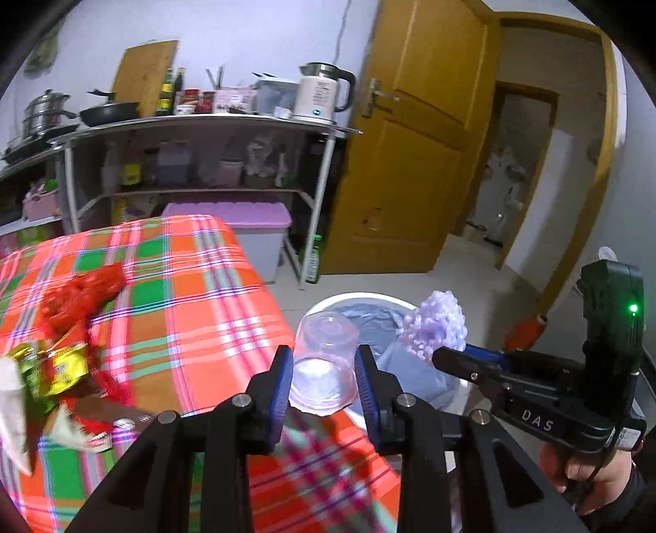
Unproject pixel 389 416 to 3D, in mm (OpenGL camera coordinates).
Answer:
(20, -41, -70)

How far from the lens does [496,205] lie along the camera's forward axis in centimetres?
265.6

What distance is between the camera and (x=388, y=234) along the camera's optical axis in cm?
128.1

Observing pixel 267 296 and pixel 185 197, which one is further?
pixel 185 197

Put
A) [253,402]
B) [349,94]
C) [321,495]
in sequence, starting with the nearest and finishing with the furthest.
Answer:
1. [253,402]
2. [321,495]
3. [349,94]

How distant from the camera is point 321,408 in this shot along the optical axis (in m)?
0.118

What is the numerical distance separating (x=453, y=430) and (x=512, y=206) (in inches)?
149.60

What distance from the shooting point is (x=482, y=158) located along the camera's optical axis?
6.863ft

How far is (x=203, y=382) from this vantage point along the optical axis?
0.178m

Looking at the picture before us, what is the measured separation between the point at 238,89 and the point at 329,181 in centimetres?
61.4

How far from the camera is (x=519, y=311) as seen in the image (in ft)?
4.853

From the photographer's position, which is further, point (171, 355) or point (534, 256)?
point (534, 256)

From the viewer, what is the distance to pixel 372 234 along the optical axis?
4.084 ft

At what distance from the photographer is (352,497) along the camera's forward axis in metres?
0.127

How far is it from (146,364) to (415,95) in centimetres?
126.9

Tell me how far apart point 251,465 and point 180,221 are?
1.311 ft

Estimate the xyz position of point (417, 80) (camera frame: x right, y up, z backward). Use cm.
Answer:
(41.2, 91.9, -78.8)

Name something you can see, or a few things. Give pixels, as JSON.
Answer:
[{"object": "upturned clear cup", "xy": [324, 365]}]
